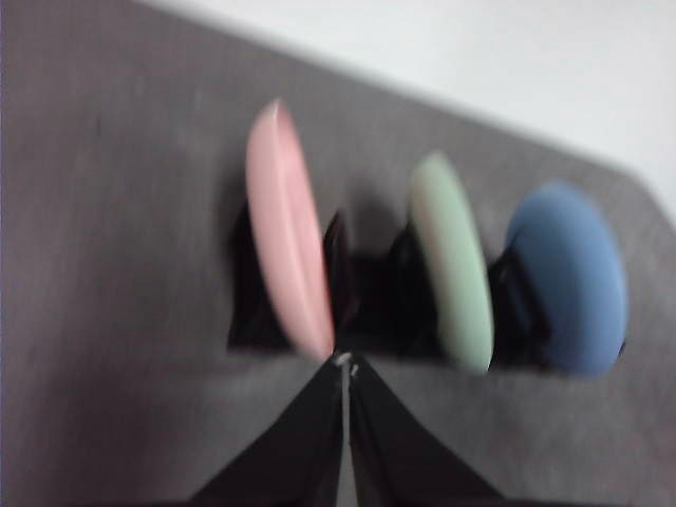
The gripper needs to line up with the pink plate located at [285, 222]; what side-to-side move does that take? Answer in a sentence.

The lateral offset of the pink plate located at [285, 222] from the gripper fingertips is 3.6 centimetres to the left.

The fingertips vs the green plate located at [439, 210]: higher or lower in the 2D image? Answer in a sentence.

The fingertips are lower in the 2D image.

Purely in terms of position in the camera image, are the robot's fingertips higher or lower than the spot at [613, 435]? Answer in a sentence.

The robot's fingertips are higher in the camera image.

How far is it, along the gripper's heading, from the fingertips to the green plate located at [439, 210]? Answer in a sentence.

Looking down the gripper's axis, the fingertips are behind the green plate located at [439, 210] by 24.3 centimetres.

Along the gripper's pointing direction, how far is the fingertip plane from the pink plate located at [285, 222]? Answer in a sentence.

In the pointing direction, the distance still to close between the jaws and the pink plate located at [285, 222] is 15.7 centimetres.

